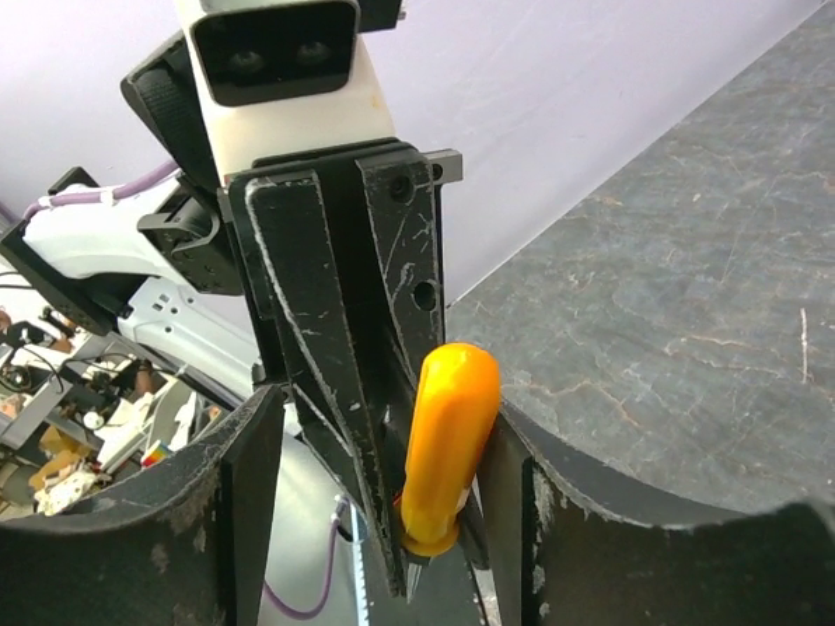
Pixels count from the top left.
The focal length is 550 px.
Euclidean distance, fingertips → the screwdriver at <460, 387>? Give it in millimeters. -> 46 mm
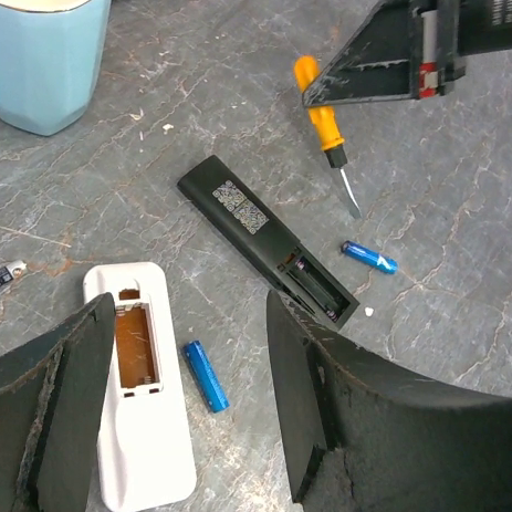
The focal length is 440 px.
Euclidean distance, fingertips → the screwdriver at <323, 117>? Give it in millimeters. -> 241 mm
